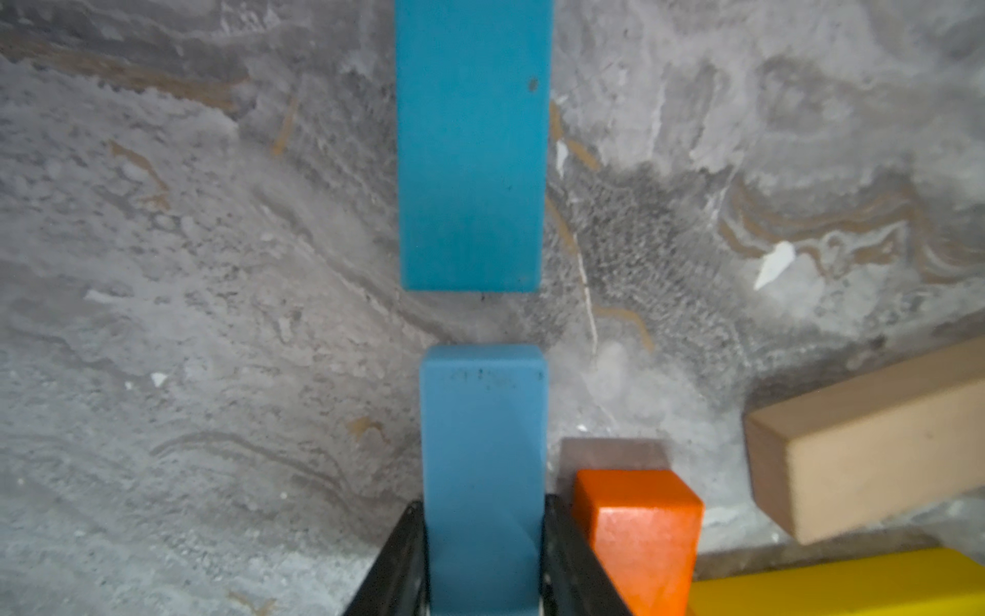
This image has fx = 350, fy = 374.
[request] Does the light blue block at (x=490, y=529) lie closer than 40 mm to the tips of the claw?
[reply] yes
